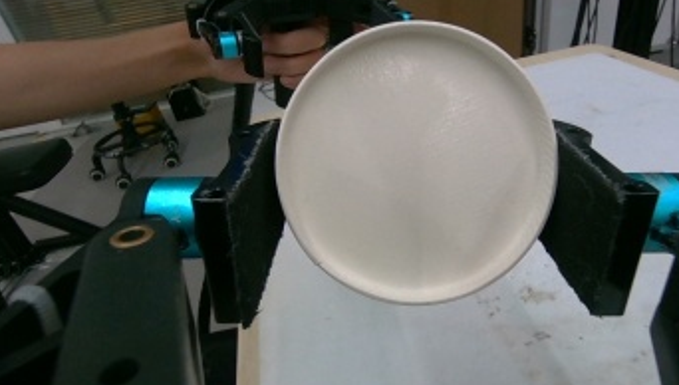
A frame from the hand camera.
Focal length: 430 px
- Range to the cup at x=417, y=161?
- 9.1 centimeters
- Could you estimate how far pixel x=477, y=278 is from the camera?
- 8.8 centimeters
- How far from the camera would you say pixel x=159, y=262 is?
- 6.5 centimeters
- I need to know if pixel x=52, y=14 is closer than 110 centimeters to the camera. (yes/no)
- no
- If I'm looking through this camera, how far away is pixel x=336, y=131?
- 9.2 centimeters
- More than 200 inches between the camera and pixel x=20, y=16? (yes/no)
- no
